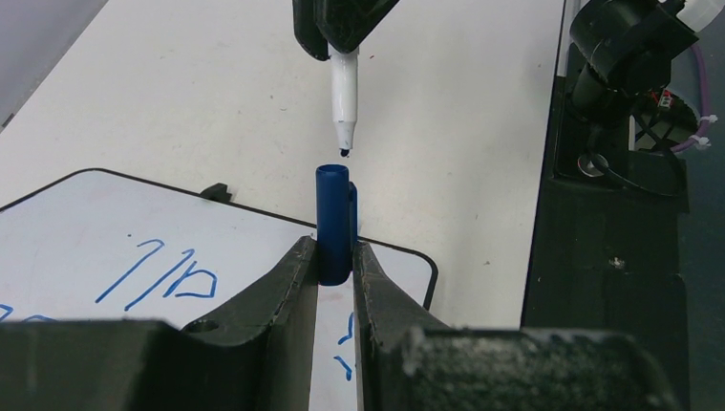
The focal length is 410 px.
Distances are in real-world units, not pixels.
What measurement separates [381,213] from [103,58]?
49.9 cm

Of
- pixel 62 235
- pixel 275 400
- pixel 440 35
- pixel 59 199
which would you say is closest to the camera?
pixel 275 400

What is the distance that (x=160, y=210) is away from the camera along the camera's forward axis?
1.352ft

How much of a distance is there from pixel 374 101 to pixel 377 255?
0.218 metres

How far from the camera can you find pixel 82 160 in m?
0.517

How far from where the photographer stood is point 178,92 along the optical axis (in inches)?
21.88

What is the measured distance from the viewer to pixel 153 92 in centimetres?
56.1

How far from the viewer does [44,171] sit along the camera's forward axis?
1.692 ft

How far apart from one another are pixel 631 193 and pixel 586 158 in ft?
0.183

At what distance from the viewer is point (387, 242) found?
1.402ft

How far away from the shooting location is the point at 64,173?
20.07 inches

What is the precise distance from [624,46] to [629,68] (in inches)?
0.89

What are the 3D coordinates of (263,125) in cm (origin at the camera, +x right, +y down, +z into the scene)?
(-12.5, -10.0, 51.3)

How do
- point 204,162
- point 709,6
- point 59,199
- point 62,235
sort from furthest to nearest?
point 204,162 → point 59,199 → point 62,235 → point 709,6

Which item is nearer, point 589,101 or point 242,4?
point 589,101

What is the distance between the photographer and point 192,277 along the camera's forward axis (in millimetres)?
337

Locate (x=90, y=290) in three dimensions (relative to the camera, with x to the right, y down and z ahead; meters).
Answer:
(-0.213, 0.066, 0.314)

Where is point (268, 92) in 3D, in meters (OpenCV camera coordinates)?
(-0.124, -0.149, 0.538)

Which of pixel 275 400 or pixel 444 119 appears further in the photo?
pixel 444 119

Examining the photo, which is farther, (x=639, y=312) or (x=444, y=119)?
(x=444, y=119)

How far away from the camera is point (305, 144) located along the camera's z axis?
1.618 ft

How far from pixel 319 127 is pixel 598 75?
30.1 centimetres

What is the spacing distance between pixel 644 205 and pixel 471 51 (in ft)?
0.892
